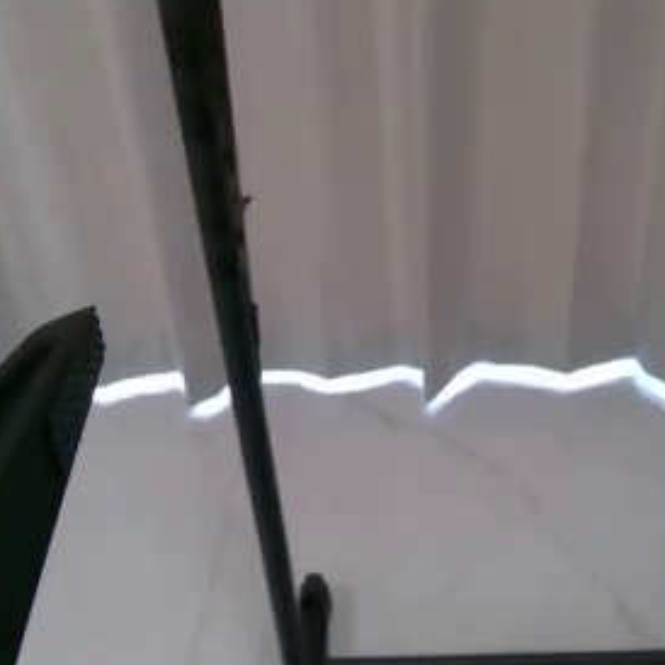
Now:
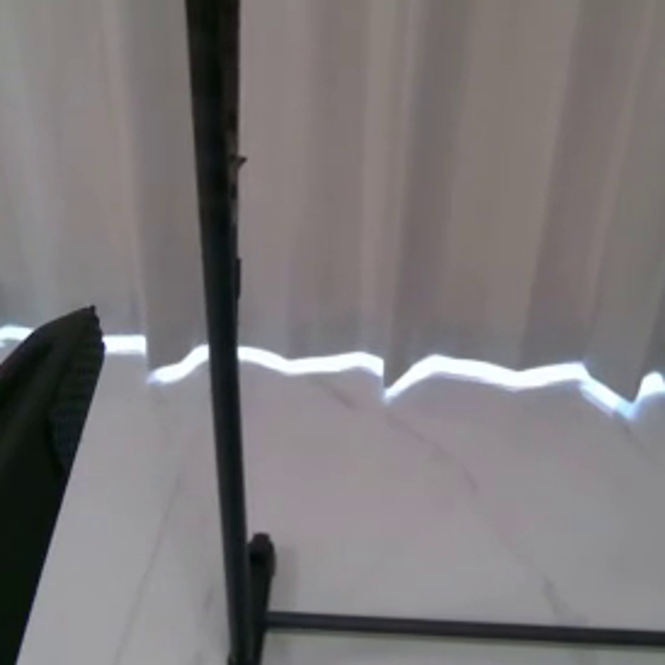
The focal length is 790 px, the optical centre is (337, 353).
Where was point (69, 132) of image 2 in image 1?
[80, 176]
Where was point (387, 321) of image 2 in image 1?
[423, 331]
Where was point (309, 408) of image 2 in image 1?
[352, 433]
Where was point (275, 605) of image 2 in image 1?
[334, 651]
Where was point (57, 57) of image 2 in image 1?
[60, 102]
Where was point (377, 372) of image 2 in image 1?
[418, 385]
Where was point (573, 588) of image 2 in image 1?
[650, 604]
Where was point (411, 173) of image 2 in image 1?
[433, 180]
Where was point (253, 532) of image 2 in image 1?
[303, 571]
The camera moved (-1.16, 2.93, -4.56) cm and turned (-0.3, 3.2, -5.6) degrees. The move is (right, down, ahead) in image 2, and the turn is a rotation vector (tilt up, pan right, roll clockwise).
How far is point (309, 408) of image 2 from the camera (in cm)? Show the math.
Match in image 1: (352, 433)
Lens distortion: small
With the camera's turn undone = (352, 433) rotated by (0.3, -3.2, 5.6) degrees = (300, 428)
Disparity in y = 428 - 408 = 20 px
Pixels from centre = 428 - 353 = 75 px
Depth = (focal length * move down - pixels from centre * move ahead) / disparity = (790 * 2.93 - 75 * (-4.56)) / 20 = (2314.7 - (-342)) / 20 = 2656.7 / 20 = 132.8 cm
